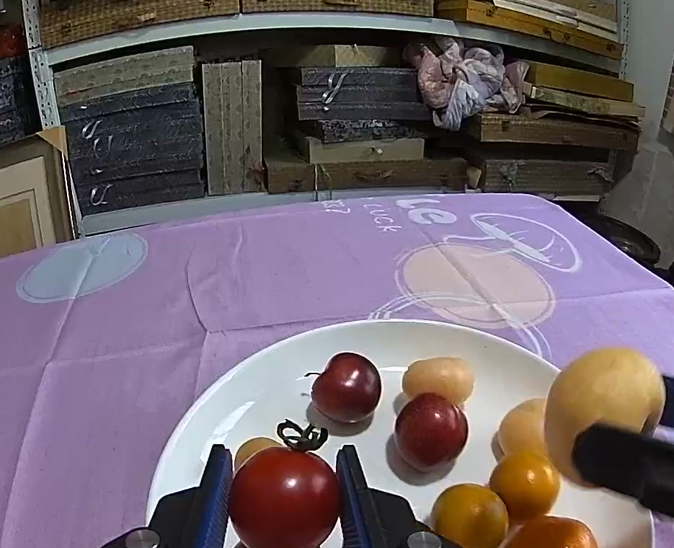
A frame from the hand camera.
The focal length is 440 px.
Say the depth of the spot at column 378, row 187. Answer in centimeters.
approximately 131.1 cm
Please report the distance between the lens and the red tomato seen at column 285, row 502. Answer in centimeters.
approximately 9.4 cm
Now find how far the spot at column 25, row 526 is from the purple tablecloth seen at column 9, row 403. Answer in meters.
approximately 0.120 m
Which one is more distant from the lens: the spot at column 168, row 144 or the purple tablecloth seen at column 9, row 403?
the spot at column 168, row 144
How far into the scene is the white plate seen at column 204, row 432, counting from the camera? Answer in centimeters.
approximately 21.7 cm
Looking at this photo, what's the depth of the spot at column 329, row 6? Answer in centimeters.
approximately 104.2 cm
